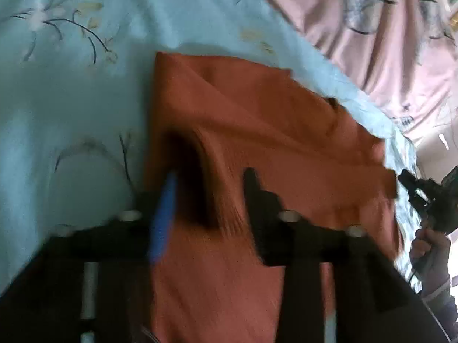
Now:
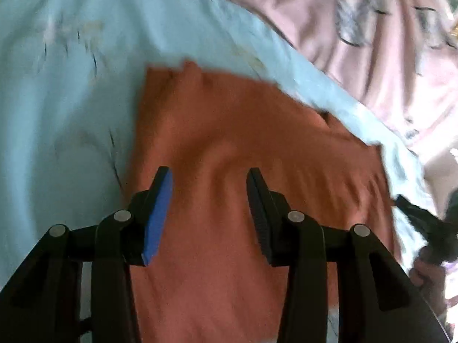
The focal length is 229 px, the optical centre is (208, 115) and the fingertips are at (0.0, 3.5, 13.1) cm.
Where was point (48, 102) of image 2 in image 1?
[40, 95]
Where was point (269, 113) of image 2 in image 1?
[281, 101]
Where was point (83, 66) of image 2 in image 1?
[80, 52]
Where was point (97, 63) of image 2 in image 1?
[96, 48]
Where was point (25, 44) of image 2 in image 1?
[11, 31]
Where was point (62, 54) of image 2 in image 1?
[54, 39]
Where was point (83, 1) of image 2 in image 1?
out of view
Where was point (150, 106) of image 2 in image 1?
[161, 95]
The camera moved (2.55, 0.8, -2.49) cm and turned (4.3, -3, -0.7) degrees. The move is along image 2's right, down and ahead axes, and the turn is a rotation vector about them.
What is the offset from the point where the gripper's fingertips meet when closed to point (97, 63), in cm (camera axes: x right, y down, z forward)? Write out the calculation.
In image 1: (96, 48)
Lens distortion: too large to triangulate
Depth ≈ 20.0 cm
Right of the camera ≈ -10.8 cm
Down from the camera ≈ -5.0 cm
From the fingertips = (right, down, depth) − fingertips = (-10.8, -5.0, 20.0) − (0.0, 3.5, 13.1) = (-10.8, -8.5, 6.9) cm
Between the fingers? no
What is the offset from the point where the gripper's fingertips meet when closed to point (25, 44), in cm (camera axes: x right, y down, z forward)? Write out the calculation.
In image 1: (11, 31)
Lens distortion: too large to triangulate
Depth ≈ 16.3 cm
Right of the camera ≈ -17.9 cm
Down from the camera ≈ -6.9 cm
From the fingertips = (right, down, depth) − fingertips = (-17.9, -6.9, 16.3) − (0.0, 3.5, 13.1) = (-17.9, -10.4, 3.2) cm
Between the fingers? no
